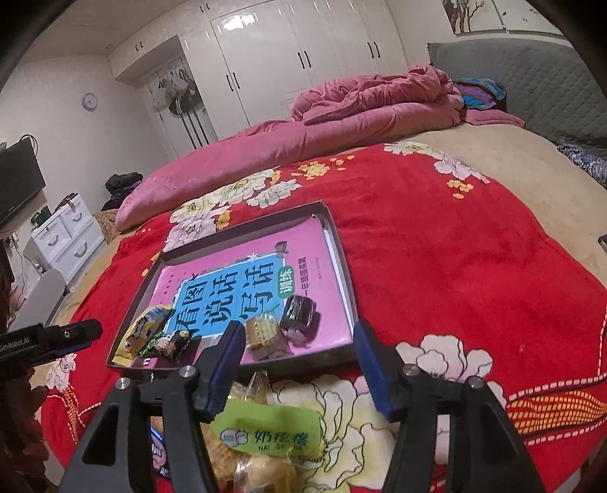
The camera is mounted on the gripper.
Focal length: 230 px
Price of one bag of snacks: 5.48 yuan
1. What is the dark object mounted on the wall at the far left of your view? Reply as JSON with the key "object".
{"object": "television"}
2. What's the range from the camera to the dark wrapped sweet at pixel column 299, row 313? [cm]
Roughly 19 cm
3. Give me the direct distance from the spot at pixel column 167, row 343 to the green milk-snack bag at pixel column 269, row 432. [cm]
Roughly 14 cm
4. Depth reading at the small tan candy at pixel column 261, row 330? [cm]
Roughly 19 cm
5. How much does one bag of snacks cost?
One bag of snacks costs 5.48 yuan.
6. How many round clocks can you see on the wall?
There is one round clock on the wall.
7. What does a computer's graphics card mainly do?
A graphics card mainly renders the images that are shown on the screen.
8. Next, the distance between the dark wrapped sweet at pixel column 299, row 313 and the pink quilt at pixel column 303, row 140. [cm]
Roughly 57 cm
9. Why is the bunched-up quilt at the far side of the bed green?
The bunched-up quilt isn't green; it's pink.
